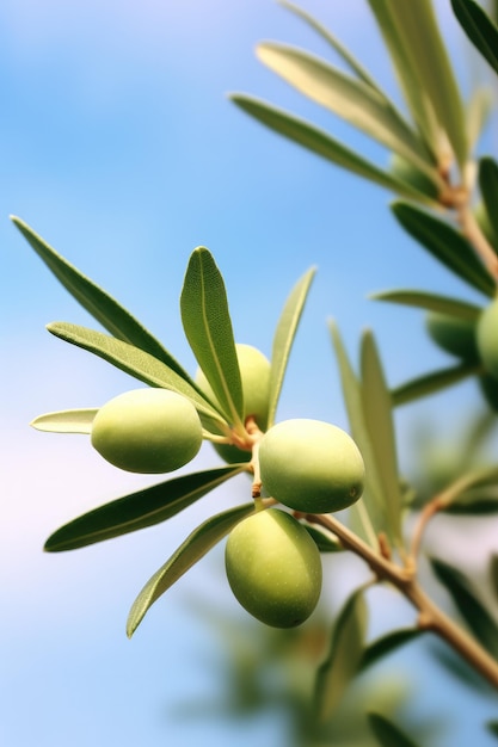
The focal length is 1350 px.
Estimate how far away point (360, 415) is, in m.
0.32
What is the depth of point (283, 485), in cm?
23.4
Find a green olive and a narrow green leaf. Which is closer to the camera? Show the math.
Green olive: at (251, 395), depth ~ 26.5 cm
Narrow green leaf: at (361, 436), depth ~ 31.5 cm
Depths: 26.5 < 31.5
Closer to the camera: green olive
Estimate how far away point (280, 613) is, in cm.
23.5
